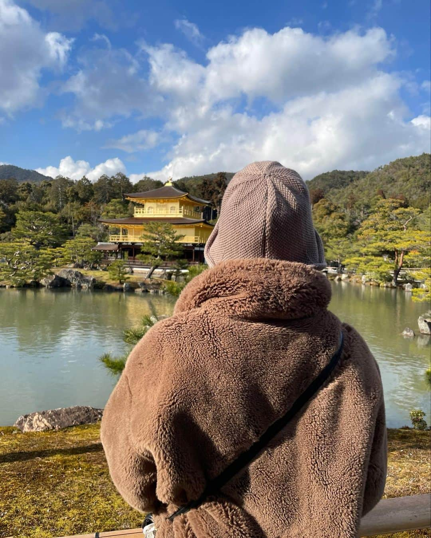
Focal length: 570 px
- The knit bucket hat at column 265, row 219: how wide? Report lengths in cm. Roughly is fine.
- Roughly 21 cm.
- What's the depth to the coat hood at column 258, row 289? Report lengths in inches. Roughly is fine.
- Looks like 47 in.
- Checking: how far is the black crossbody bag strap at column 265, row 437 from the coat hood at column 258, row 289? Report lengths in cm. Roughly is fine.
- roughly 31 cm
